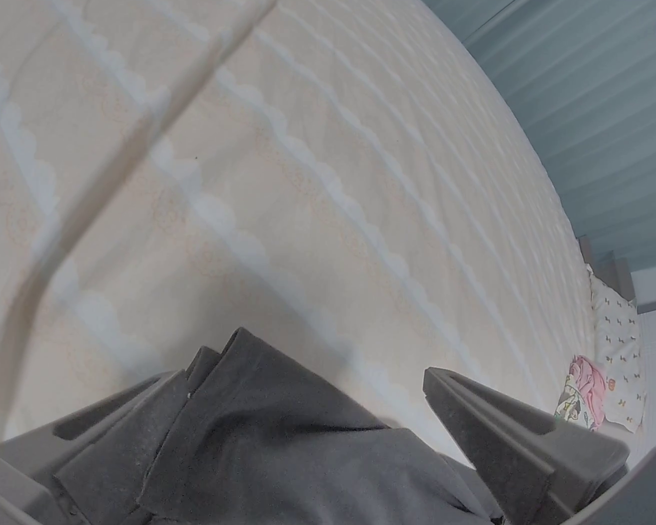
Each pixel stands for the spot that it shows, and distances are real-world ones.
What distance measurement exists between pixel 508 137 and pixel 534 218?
0.247 metres

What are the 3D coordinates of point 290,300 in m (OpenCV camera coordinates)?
(-0.021, 0.022, 0.144)

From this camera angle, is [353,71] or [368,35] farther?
[368,35]

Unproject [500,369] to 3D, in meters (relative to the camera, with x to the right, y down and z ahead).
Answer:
(0.205, 0.126, 0.266)

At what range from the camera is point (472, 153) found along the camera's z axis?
14.11 inches

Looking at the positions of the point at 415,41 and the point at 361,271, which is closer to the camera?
the point at 361,271

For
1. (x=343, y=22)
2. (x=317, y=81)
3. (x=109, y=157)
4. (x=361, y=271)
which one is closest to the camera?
(x=109, y=157)

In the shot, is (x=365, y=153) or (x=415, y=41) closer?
(x=365, y=153)

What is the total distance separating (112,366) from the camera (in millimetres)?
89

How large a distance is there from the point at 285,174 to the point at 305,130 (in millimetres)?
48

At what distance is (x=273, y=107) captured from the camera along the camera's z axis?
167 millimetres

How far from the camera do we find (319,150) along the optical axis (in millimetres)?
181

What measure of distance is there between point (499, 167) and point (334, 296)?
0.465 meters

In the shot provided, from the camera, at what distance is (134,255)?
0.330 feet

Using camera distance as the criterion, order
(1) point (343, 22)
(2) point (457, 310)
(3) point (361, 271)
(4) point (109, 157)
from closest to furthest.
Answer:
(4) point (109, 157) < (3) point (361, 271) < (2) point (457, 310) < (1) point (343, 22)

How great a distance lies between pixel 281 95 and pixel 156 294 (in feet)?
0.547

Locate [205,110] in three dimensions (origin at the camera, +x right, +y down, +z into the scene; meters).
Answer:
(-0.076, -0.097, 0.137)

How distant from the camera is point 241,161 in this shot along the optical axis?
5.66 inches

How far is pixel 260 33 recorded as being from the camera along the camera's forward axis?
0.597 ft

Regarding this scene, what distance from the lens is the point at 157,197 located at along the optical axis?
11.1cm

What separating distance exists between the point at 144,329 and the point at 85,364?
3.2 cm

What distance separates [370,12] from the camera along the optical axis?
336 mm

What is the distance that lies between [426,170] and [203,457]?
0.296 metres
